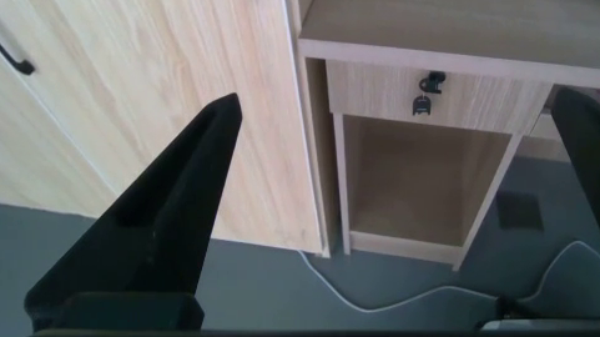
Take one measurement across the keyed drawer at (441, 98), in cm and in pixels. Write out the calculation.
Physical size ≈ 29.0 cm
Edge pixels: (328, 86), (541, 109)
Size in the image = √((541 − 328)² + (109 − 86)²) = 214 px
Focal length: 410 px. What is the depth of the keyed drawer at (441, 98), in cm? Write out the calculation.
Depth = focal length × physical size / size in the image = 410 × 29.0 / 214 = 55.6 cm
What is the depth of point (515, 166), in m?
1.17
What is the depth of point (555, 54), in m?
0.48
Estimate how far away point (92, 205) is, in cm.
97.1
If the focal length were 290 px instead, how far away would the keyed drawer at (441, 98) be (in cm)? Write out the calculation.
Depth = focal length × physical size / size in the image = 290 × 29.0 / 214 = 39.3 cm
